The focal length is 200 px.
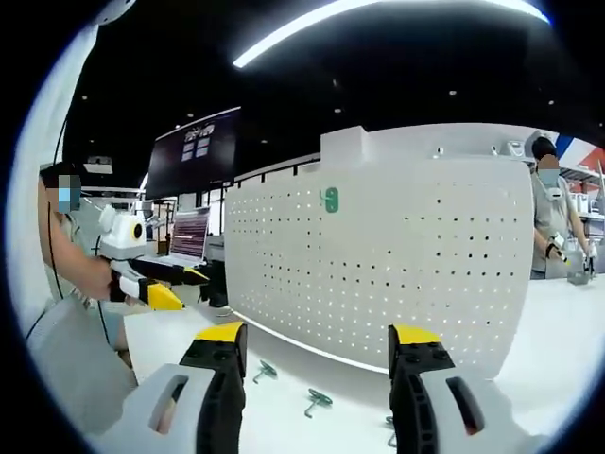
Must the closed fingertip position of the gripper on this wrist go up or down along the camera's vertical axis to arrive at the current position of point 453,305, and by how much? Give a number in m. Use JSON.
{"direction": "down", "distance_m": 0.055}

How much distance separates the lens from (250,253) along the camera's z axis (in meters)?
0.486

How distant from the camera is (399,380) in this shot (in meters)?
0.061

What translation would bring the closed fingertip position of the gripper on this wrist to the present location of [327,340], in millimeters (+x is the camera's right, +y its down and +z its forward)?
(15, 163, 234)

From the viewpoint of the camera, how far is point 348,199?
1.093ft

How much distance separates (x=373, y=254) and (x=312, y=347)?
0.810ft

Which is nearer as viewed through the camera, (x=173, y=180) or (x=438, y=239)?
(x=438, y=239)

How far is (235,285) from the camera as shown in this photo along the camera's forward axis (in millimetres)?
535

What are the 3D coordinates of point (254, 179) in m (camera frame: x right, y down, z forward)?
(-1.458, -1.308, 4.634)

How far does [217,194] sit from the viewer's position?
5677mm

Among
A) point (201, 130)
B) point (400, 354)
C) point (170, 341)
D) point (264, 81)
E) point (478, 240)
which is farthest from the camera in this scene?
point (264, 81)

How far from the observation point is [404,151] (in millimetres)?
2478

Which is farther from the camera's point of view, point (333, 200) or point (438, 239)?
point (333, 200)

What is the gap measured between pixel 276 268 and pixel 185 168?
2.172ft

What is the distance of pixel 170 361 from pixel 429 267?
19.84 inches

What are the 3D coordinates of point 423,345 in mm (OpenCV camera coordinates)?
(53, 54, 74)

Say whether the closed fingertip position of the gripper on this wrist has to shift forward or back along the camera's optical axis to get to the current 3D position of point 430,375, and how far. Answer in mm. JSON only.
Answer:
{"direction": "back", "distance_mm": 80}

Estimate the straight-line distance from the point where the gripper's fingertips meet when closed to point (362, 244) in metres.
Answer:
0.208

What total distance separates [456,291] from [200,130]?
100.4cm

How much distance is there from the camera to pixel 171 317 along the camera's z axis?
448 mm

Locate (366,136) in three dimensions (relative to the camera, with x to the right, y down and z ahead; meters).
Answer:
(0.808, -1.493, 2.789)

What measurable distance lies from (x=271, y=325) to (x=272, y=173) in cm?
435.1

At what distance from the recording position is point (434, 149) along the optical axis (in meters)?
2.199

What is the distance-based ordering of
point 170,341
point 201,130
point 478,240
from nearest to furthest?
point 478,240 < point 170,341 < point 201,130

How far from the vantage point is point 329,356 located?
0.357 meters

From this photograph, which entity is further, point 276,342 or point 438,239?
point 276,342

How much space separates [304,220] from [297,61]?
232.8cm
